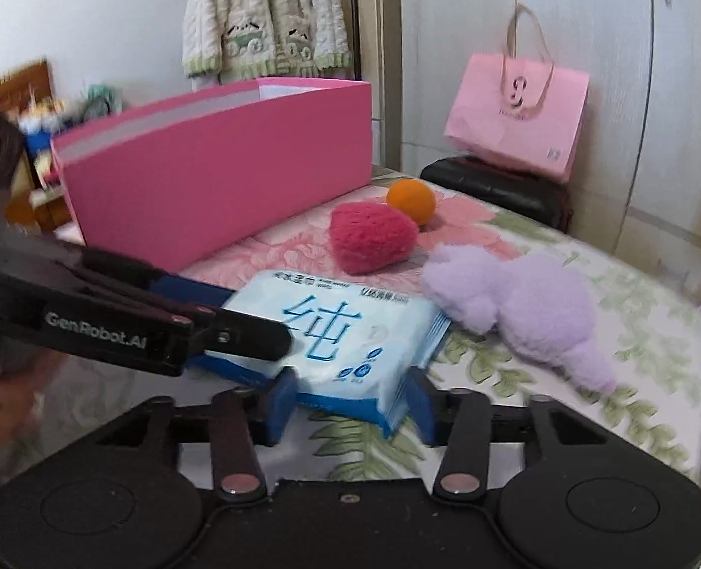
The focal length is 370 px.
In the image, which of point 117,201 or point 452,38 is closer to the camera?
point 117,201

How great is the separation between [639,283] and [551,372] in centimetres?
15.6

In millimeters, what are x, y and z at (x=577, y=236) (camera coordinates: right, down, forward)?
(601, -132, 858)

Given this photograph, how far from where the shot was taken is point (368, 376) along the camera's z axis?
0.484ft

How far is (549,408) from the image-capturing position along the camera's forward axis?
0.082 m

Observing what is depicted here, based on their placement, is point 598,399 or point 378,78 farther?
point 378,78

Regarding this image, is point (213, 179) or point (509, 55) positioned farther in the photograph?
point (509, 55)

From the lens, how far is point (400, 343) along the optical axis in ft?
0.517

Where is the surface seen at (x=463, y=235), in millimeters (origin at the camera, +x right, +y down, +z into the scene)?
(93, -41, 298)

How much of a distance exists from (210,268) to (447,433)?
22.3 centimetres

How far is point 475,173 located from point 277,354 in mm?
773

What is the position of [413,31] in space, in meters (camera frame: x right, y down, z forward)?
(0.180, -0.729, 0.887)

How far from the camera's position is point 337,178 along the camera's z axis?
1.147ft

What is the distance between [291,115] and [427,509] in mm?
291

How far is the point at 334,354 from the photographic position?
0.156 meters

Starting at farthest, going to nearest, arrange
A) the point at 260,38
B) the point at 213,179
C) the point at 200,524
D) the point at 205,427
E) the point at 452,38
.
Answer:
the point at 260,38, the point at 452,38, the point at 213,179, the point at 205,427, the point at 200,524

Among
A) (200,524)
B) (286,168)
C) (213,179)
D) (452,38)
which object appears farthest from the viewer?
(452,38)

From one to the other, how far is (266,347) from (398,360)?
0.055 metres

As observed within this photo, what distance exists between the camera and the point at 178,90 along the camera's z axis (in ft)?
4.594

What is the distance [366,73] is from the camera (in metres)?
1.194

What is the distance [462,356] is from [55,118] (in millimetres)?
1509

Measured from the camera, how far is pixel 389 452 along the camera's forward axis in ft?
0.482

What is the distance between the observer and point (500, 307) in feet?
0.583
